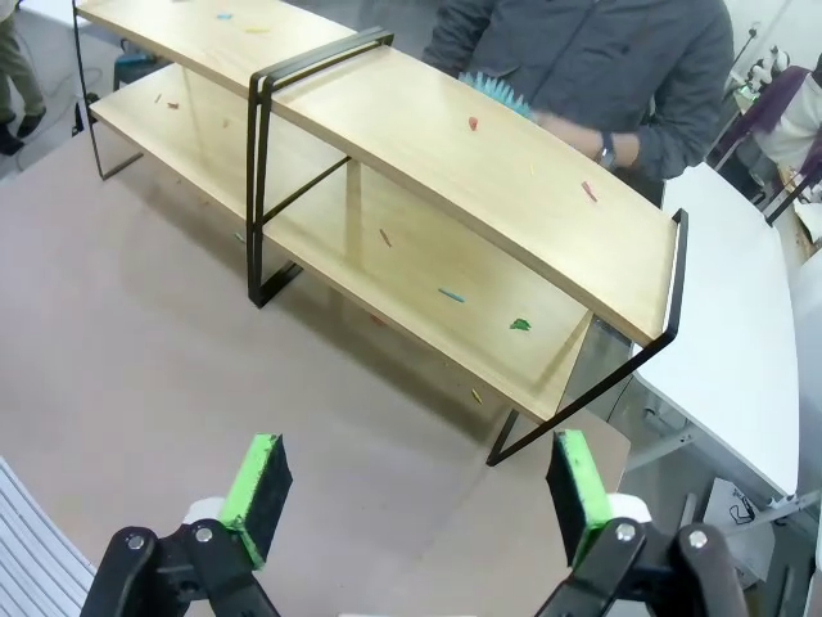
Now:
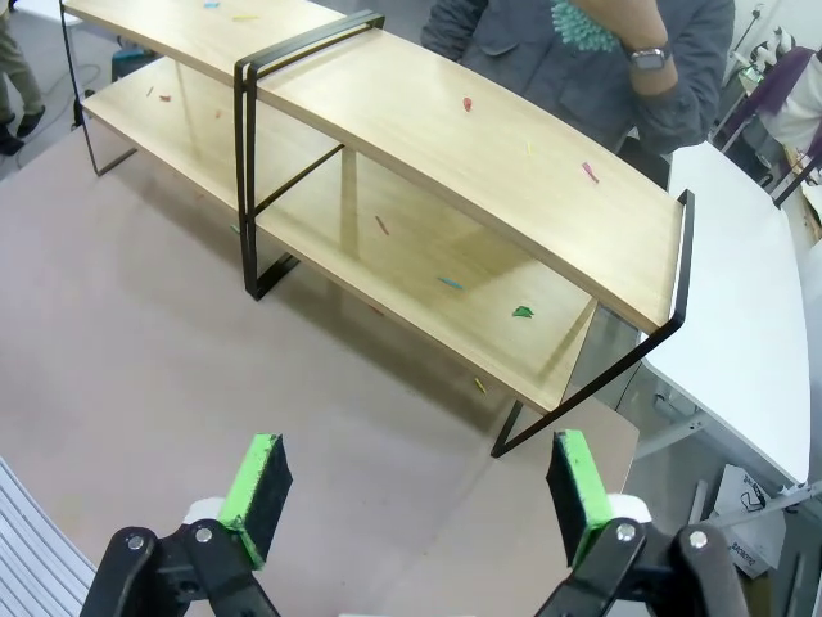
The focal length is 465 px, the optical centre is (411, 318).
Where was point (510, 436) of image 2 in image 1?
[505, 445]
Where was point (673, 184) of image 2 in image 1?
[667, 203]
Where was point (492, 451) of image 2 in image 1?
[487, 460]
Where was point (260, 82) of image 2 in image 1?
[274, 95]
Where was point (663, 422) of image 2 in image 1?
[653, 435]
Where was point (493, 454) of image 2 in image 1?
[489, 462]
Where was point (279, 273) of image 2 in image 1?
[281, 281]
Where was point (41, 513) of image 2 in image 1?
[38, 513]
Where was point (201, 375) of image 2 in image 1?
[203, 380]
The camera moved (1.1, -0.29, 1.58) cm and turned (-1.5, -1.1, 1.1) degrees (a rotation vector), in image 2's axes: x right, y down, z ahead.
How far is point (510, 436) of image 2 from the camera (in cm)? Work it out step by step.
Same point in image 1: (505, 445)
Lens distortion: small
Without the rotation = (505, 445) rotated by (1.5, 1.1, -1.1) degrees = (516, 431)
Parallax in x = 516 - 510 = 6 px, too small to triangulate
Depth by eye ≈ 61.7 cm
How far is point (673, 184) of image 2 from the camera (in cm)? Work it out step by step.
Same point in image 1: (667, 203)
Lens distortion: too large to triangulate
Depth by eye ≈ 106.5 cm
